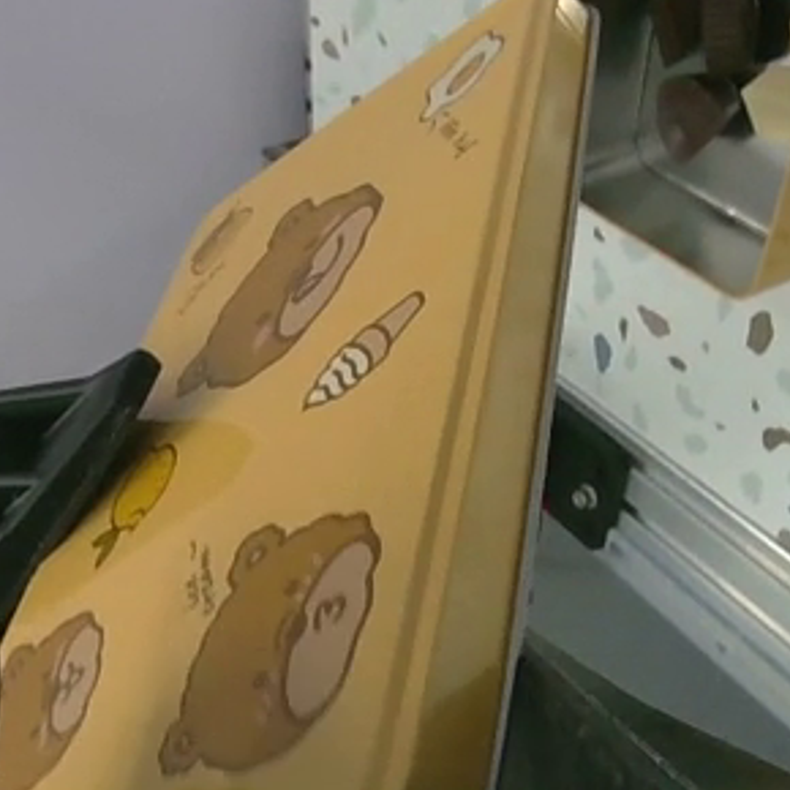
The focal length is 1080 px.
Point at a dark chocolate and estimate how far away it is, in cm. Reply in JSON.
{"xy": [698, 107], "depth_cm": 40.7}
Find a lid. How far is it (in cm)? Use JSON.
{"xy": [257, 655], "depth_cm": 13.9}
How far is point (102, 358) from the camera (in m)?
0.83
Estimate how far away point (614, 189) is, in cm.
45.1
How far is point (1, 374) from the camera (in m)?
0.80
